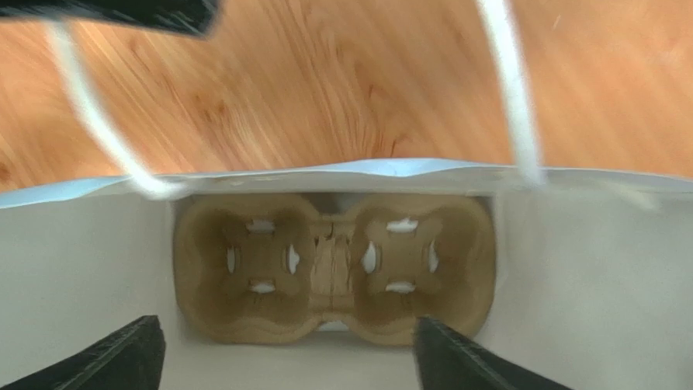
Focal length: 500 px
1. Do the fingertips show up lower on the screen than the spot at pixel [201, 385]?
no
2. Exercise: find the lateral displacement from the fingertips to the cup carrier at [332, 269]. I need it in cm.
right 3.0
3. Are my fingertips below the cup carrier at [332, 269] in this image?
yes
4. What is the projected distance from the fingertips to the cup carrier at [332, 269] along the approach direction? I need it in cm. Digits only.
14.3
